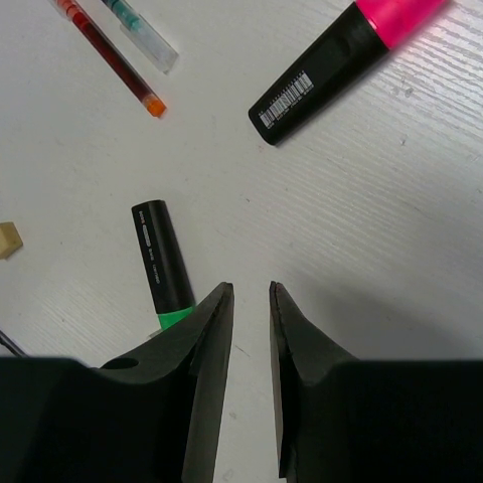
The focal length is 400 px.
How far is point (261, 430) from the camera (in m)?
0.26
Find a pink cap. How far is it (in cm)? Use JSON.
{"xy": [393, 19], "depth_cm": 16.7}
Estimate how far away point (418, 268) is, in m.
0.20
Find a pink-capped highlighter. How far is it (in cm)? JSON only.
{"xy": [371, 27], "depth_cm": 17.0}
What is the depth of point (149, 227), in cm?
25.4
